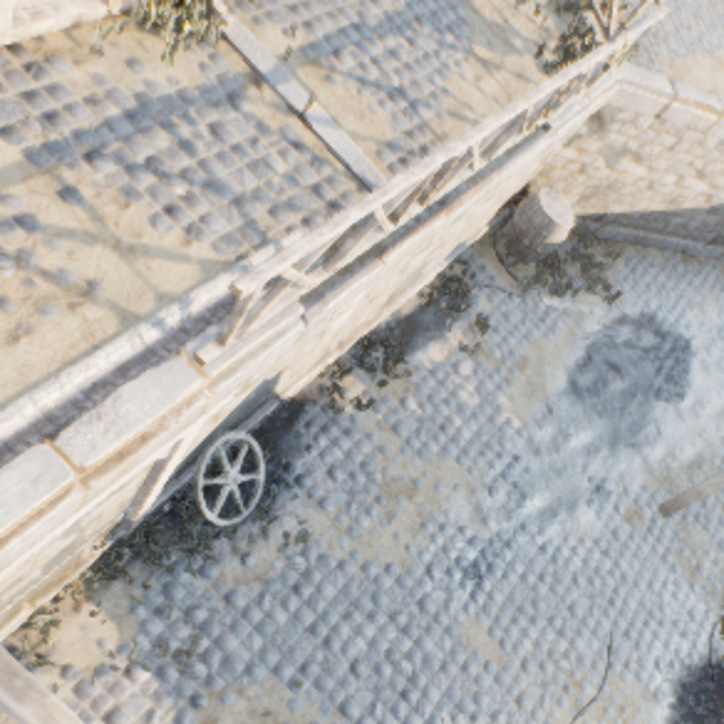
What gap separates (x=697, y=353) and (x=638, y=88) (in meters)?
6.02

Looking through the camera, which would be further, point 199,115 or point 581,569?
point 581,569

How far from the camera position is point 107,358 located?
6.64 meters

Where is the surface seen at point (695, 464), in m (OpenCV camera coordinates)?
(6.69, 2.09, 15.56)

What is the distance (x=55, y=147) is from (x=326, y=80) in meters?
3.71

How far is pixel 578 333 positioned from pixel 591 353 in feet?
1.52

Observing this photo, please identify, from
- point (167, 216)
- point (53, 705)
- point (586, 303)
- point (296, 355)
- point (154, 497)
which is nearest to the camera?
point (53, 705)

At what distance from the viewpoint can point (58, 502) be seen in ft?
19.1

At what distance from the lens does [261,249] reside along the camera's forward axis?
324 inches

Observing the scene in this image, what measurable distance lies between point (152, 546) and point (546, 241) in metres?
9.79

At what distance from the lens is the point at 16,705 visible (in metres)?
5.14

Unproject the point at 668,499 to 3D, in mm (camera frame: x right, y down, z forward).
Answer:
(5795, 2615, 14567)

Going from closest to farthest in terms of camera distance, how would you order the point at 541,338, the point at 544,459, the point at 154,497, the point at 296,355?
the point at 154,497 → the point at 296,355 → the point at 544,459 → the point at 541,338

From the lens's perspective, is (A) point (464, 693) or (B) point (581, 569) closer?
(A) point (464, 693)

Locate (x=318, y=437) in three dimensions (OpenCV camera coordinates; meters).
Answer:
(-0.61, 1.14, 11.48)

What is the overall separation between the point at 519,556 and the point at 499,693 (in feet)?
7.58

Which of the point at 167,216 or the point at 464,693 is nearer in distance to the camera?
the point at 167,216

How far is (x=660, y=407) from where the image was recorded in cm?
1600

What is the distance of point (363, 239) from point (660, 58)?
10239 mm

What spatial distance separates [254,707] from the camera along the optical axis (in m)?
8.78

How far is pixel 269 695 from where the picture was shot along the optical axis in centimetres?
895

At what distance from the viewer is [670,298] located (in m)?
18.4

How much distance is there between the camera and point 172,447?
24.9ft
